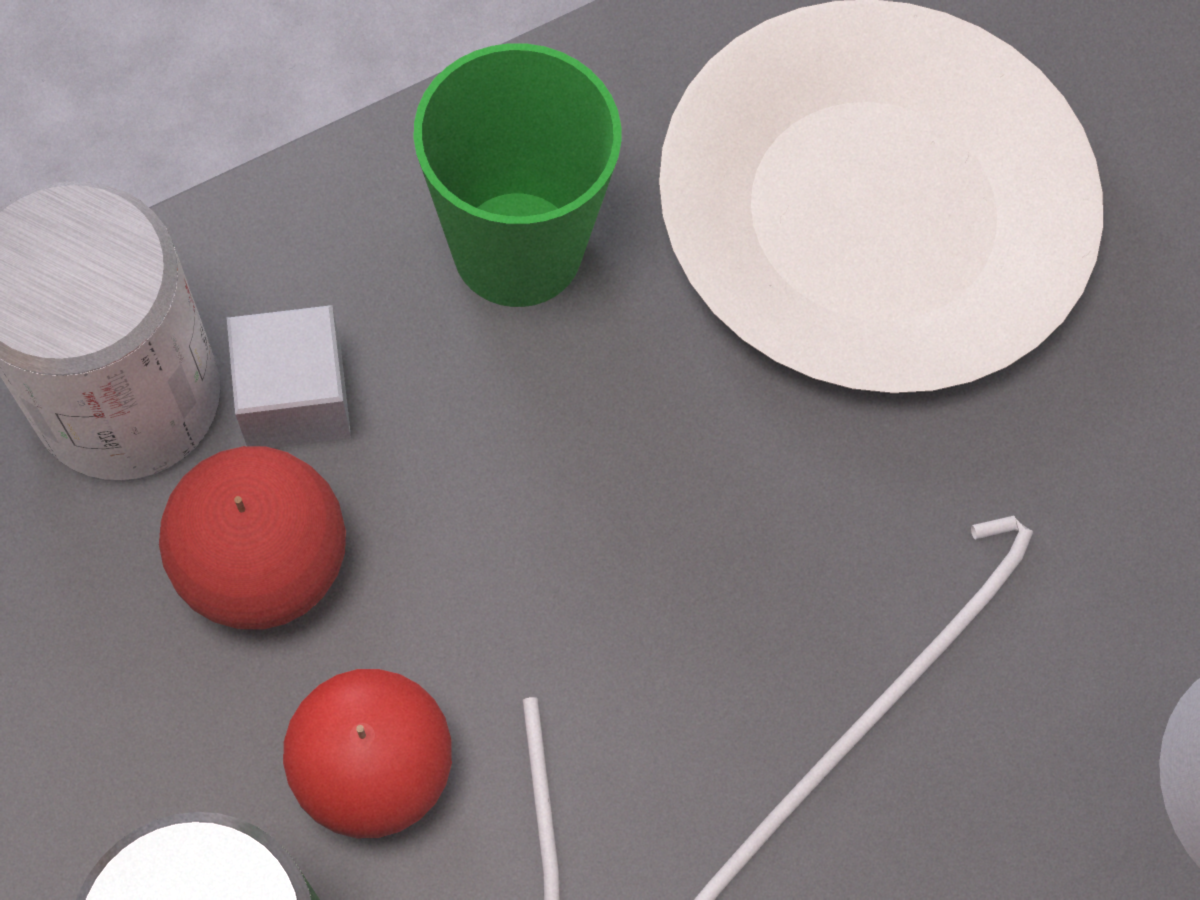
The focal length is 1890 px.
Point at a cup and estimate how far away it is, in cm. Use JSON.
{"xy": [517, 163], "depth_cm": 76.4}
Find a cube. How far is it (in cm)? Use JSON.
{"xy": [288, 377], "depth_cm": 70.8}
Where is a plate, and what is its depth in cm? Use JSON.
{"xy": [881, 196], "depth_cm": 78.9}
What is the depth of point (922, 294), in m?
0.773
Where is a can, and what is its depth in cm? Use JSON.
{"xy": [102, 332], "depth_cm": 63.6}
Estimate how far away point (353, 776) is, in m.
0.642
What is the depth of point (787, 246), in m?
0.778
